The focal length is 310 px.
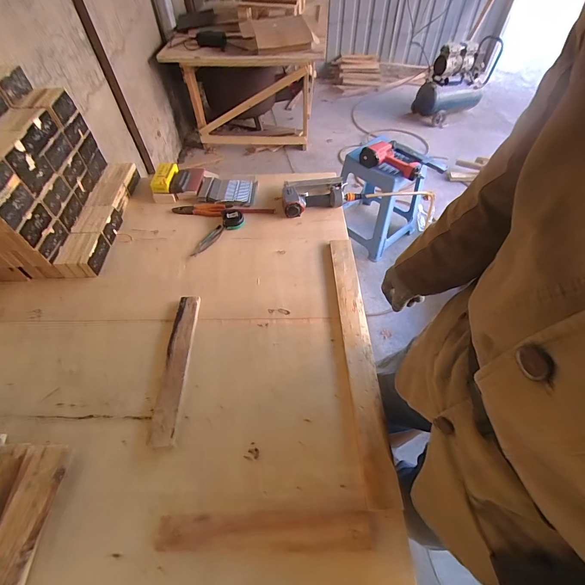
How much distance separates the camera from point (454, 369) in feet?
1.153

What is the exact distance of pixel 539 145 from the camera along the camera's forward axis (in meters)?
0.210

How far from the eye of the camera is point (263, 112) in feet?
6.947

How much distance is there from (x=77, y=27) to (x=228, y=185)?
31.34 inches

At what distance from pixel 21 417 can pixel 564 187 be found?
2.979 ft

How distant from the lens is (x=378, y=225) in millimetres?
1562

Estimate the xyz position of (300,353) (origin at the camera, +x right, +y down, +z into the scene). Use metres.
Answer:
(0.017, 0.141, 0.714)

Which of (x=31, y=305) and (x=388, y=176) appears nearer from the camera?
(x=31, y=305)

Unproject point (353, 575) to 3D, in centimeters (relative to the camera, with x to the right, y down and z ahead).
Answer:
(9.4, 43.4, 47.3)

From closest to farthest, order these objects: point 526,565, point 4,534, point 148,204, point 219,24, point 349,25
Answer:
point 526,565
point 4,534
point 148,204
point 219,24
point 349,25

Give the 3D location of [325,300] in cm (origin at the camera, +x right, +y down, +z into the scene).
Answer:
(8.4, 2.0, 79.0)

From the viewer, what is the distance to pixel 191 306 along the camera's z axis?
0.773 metres

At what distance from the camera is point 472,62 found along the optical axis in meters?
2.082

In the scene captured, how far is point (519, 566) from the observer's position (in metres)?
0.300

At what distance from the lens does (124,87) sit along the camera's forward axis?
139.9 centimetres

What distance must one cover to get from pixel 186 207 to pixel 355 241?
92.5cm

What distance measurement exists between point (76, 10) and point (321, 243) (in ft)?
3.994

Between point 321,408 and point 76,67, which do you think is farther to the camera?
point 76,67

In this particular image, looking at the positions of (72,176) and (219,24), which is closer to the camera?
(72,176)

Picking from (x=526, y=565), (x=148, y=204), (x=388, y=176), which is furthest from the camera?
(x=388, y=176)

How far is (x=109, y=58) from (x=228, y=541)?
1.689m

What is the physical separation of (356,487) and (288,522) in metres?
0.130

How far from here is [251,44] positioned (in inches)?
58.77
